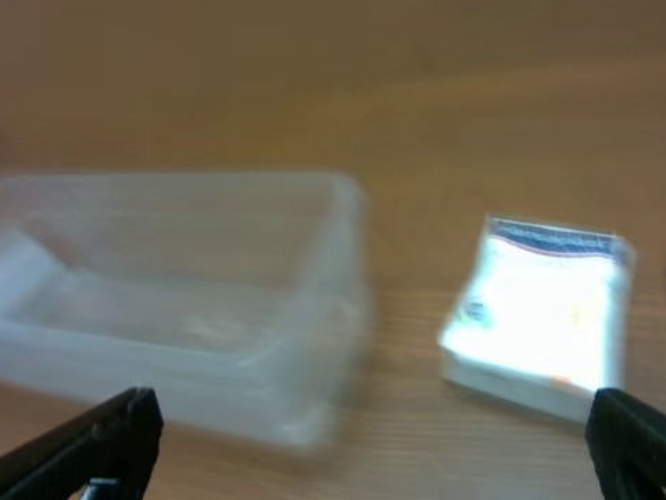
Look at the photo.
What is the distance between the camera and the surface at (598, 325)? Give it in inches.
8.4 in
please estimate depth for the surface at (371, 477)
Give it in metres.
0.228 m
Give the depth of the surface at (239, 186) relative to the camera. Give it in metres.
0.304 m
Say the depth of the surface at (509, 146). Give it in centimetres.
40.9 cm
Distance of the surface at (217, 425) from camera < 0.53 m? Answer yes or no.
yes
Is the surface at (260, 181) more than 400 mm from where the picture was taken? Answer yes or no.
no
